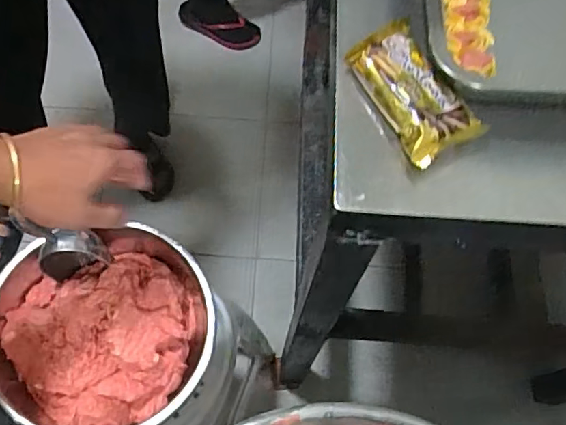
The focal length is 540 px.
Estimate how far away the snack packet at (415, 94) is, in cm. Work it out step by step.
Edge pixels: (374, 31), (449, 147)
Real size ≈ 11.4 cm
Size in pixels = √((449 − 374)² + (147 − 31)²) = 138 px
Distance = focal length × real size ÷ size in pixels = 540 × 11.4 ÷ 138 = 44.6 cm
